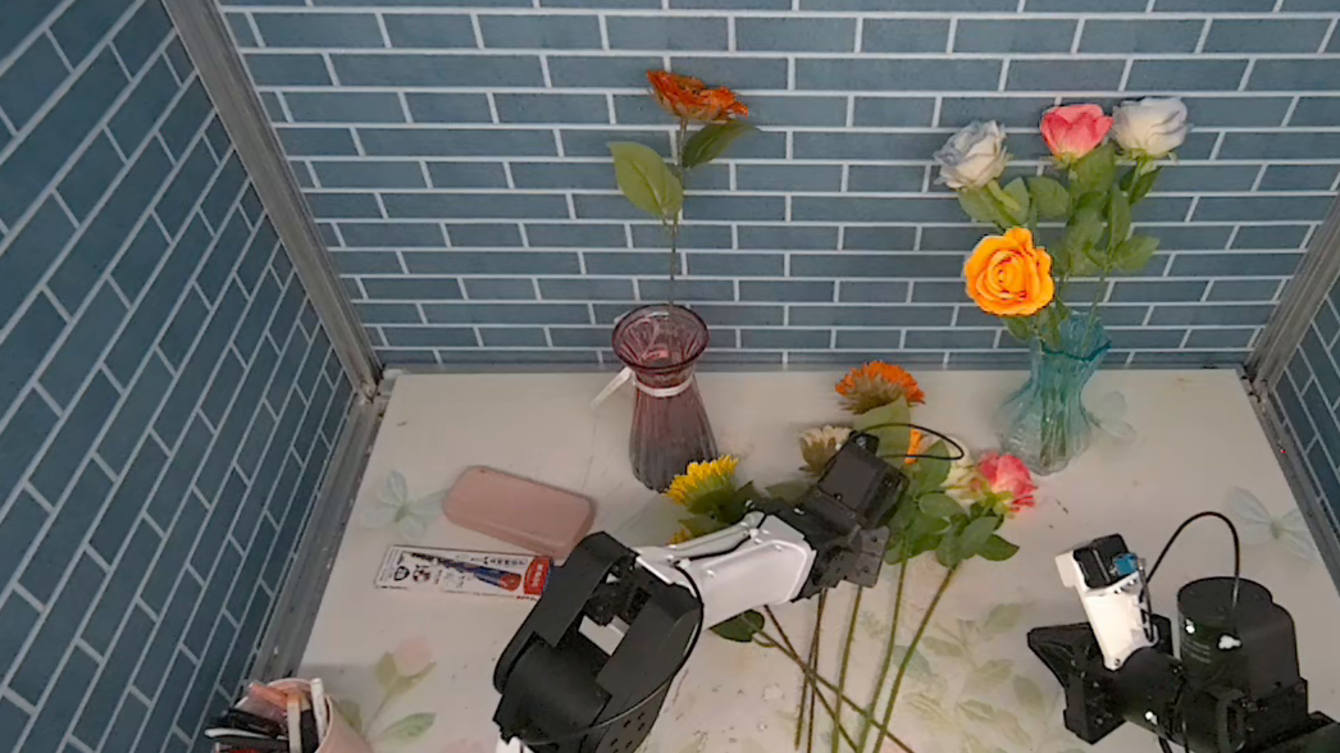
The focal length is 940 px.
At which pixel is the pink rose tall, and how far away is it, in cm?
(1086, 206), 97.0 cm
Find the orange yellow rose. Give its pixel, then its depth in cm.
(1006, 273), 82.7 cm
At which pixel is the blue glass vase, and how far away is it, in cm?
(1048, 420), 108.3 cm
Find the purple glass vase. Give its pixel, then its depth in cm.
(664, 342), 101.1 cm
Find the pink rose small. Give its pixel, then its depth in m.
(1005, 484), 1.066 m
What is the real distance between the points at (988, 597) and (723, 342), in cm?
47.8
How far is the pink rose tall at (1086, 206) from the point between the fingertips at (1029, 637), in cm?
45.7
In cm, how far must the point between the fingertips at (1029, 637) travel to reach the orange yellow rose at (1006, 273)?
31.5
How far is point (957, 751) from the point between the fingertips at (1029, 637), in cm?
18.3
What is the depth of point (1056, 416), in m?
1.074
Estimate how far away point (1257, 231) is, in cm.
111.5
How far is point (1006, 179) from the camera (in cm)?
92.4
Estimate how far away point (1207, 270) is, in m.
1.158
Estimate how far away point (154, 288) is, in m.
0.847
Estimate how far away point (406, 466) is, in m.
1.134
